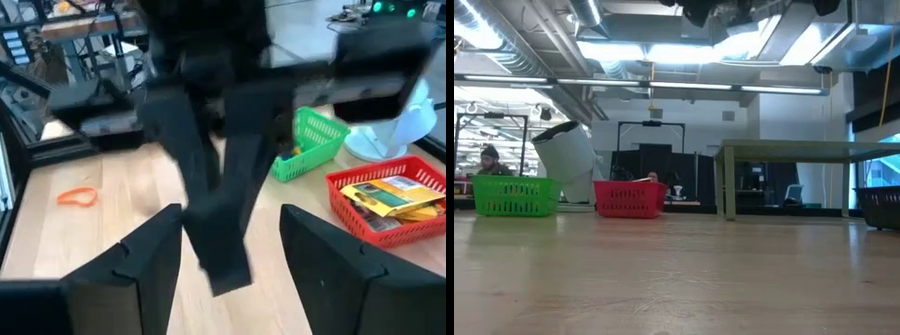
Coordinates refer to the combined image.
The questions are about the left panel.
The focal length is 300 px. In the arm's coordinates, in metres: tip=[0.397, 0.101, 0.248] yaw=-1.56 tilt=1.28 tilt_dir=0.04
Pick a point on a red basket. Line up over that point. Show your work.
Red basket: at (398, 195)
Going straight down, the gripper lands at: (239, 265)
Error right in the picture ≈ 0.216 m
Error up in the picture ≈ 0.209 m
Picture right, in the arm's axes = (cos(yaw), sin(yaw)) = (cos(-1.56), sin(-1.56)) = (0.011, -1.000)
Picture up, in the arm's axes = (-sin(yaw), cos(yaw)) = (1.000, 0.011)
Move = error right × picture right + error up × picture up = 0.216 × (0.011, -1.000) + 0.209 × (1.000, 0.011) = (0.211, -0.214) m
Target = tip + move = (0.397, 0.101) + (0.211, -0.214) = (0.608, -0.113) m
Distance to move = √(0.211² + (-0.214)²) = 0.301 m
Lined up already (within 0.02 m)? 0.301 ≥ 0.02, so no
